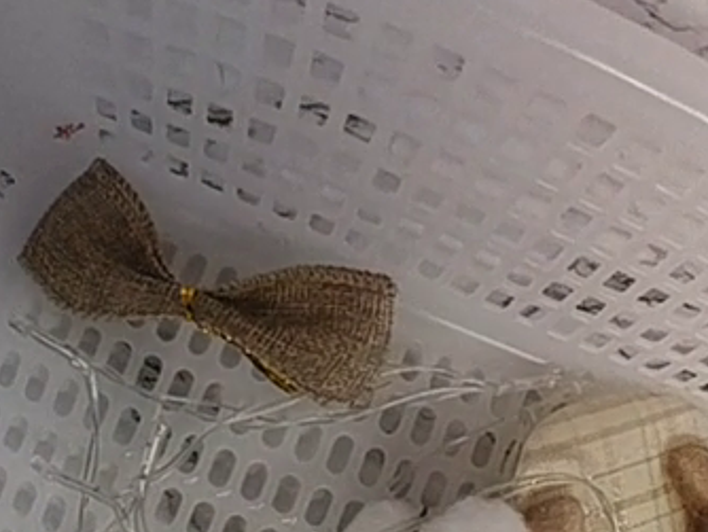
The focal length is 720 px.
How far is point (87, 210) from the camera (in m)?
0.195
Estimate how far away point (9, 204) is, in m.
0.185
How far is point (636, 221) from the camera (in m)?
0.147
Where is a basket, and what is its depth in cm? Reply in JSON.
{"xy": [641, 115], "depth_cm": 12.3}
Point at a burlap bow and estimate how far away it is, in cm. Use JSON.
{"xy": [206, 299], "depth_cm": 18.2}
